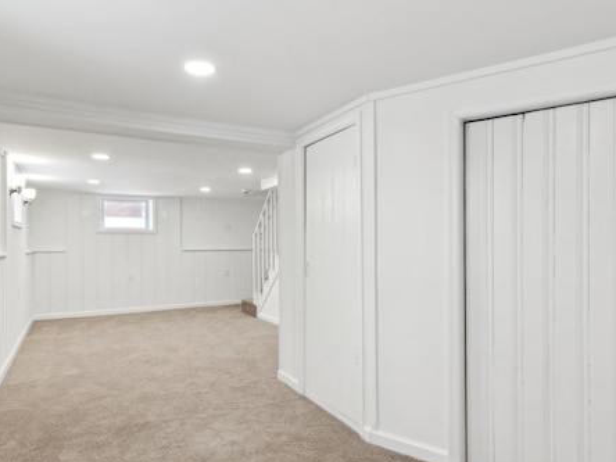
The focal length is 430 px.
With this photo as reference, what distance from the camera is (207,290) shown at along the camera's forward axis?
8359 mm

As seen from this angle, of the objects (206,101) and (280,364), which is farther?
(280,364)

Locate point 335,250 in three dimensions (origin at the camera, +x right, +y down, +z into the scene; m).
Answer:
(0.20, 0.14, 3.15)

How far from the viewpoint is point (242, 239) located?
8783mm

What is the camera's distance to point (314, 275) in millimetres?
3413

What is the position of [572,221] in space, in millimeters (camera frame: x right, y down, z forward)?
(1287, -46, 2106)

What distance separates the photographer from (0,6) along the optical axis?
1644 millimetres

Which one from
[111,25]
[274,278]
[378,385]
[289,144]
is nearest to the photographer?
[111,25]

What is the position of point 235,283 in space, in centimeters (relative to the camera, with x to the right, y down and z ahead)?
(-147, 107, 867)

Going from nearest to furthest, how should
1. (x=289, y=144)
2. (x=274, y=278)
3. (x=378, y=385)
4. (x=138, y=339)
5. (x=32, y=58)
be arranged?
(x=32, y=58) → (x=378, y=385) → (x=289, y=144) → (x=138, y=339) → (x=274, y=278)

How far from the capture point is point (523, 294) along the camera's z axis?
2.24 metres

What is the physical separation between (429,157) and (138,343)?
4391 millimetres

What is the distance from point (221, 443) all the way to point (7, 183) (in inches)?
130

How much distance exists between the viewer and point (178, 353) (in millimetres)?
4847

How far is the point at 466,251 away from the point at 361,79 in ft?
3.74

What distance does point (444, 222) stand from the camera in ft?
7.91

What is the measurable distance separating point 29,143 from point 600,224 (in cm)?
434

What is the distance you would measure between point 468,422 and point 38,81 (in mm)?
3077

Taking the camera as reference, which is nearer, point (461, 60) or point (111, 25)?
point (111, 25)

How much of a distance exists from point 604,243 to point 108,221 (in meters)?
7.41

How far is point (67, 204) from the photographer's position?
7131mm

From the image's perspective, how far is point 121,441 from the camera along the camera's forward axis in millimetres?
2673

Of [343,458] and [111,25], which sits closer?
[111,25]
